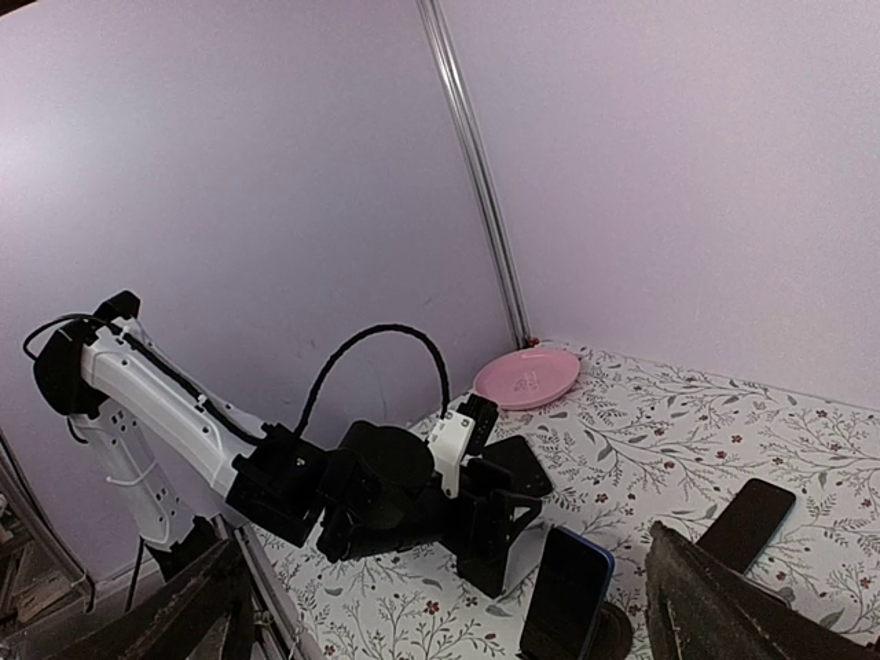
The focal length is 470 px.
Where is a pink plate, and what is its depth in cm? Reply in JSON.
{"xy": [527, 378], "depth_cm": 87.1}
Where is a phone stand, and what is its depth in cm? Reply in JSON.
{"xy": [612, 642], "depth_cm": 35.3}
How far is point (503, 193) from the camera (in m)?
0.92
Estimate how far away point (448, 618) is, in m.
0.45
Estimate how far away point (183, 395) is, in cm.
35.0
